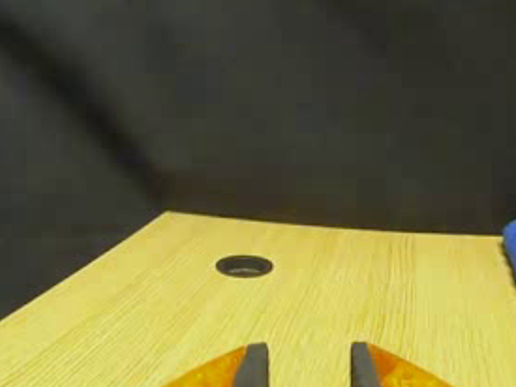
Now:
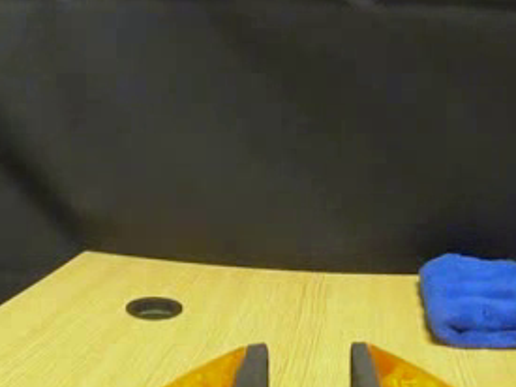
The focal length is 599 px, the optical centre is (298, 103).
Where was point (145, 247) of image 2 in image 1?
[231, 206]
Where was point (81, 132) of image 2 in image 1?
[170, 91]
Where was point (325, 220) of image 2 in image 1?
[414, 181]
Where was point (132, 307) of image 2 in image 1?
[222, 265]
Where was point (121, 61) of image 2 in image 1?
[212, 20]
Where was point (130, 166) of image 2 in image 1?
[219, 125]
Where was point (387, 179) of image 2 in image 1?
[477, 139]
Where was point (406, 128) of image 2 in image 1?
[497, 89]
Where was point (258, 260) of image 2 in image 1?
[345, 220]
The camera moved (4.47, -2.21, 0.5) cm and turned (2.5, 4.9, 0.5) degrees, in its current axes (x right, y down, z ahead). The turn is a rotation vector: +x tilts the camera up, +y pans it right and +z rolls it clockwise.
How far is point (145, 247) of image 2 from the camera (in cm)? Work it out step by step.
Same point in image 1: (231, 206)
Lens distortion: too large to triangulate
Depth by eye ~ 68.7 cm
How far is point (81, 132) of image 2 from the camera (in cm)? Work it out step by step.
Same point in image 1: (170, 91)
Lens distortion: too large to triangulate
Depth by eye ~ 66.0 cm
